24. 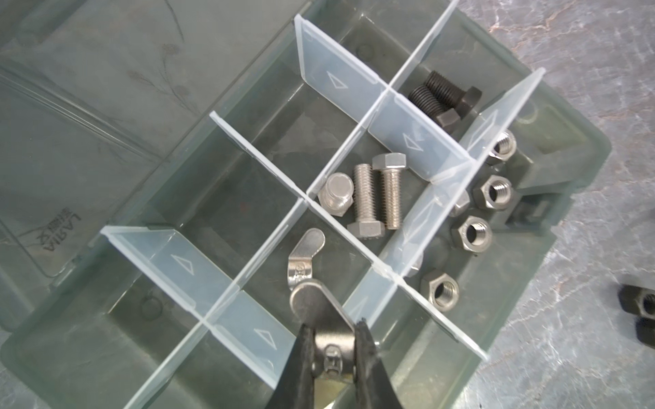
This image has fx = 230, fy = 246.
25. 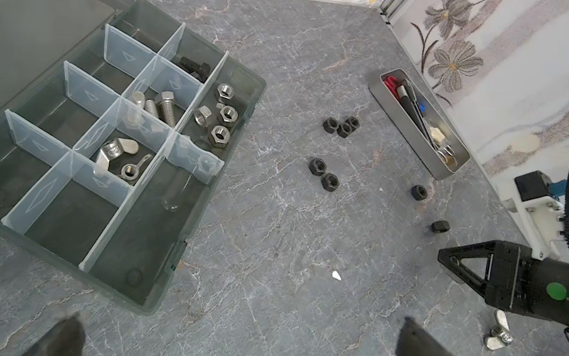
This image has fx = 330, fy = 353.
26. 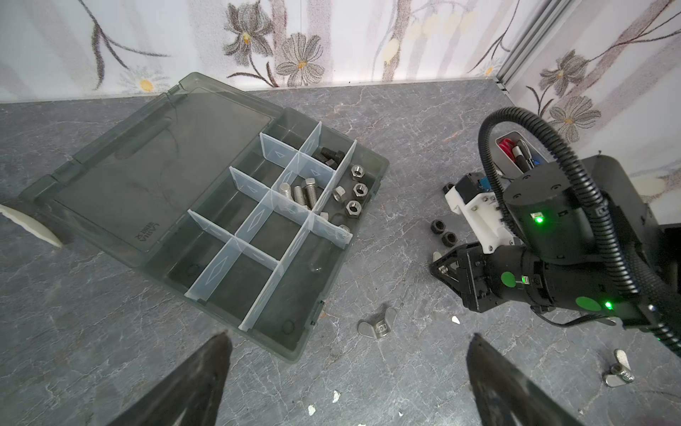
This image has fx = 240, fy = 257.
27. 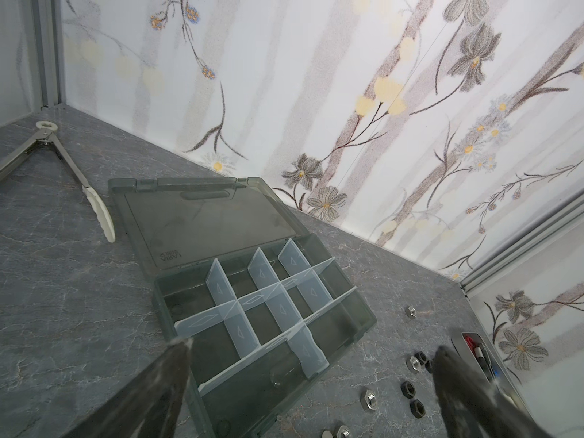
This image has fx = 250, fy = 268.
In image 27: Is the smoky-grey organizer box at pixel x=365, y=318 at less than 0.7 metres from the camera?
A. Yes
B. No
A. Yes
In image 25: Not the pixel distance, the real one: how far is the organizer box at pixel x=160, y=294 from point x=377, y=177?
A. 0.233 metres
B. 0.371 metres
B. 0.371 metres
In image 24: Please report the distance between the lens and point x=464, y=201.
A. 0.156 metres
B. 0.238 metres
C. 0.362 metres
A. 0.156 metres
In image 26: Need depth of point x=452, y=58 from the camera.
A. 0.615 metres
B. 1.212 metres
A. 0.615 metres
